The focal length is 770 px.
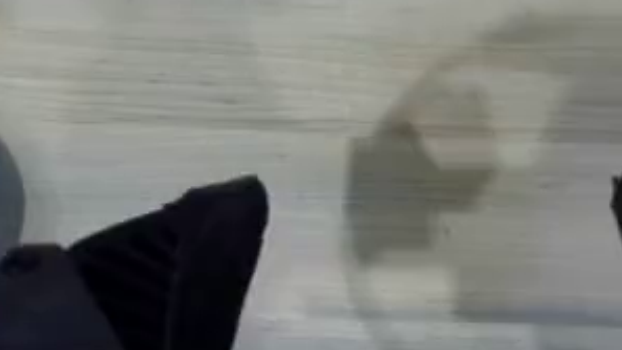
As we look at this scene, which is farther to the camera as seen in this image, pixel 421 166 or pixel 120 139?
pixel 120 139

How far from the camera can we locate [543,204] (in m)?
0.353

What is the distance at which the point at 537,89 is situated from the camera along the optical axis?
1.141ft

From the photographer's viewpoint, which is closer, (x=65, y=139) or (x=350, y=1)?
(x=350, y=1)

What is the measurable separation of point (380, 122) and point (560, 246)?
0.104m

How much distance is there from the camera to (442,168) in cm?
36.1

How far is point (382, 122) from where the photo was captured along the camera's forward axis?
364 millimetres

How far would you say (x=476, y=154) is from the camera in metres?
0.357

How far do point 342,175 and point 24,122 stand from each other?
15.8 cm

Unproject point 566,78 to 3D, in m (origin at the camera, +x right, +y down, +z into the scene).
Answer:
(0.119, -0.045, 0.344)

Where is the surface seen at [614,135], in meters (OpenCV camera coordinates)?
(0.142, -0.018, 0.343)

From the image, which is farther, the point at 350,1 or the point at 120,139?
the point at 120,139

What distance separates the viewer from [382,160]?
36.6 cm

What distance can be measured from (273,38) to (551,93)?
0.135 m

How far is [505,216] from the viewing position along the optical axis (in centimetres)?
35.7

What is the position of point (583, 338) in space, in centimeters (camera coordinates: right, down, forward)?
(13.0, 7.9, 35.6)

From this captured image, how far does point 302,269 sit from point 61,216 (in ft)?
0.398

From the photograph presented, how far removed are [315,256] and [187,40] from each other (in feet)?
0.396

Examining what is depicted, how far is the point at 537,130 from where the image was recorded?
1.147 feet

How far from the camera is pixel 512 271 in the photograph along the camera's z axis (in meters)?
0.359

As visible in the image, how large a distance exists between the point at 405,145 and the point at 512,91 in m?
0.057
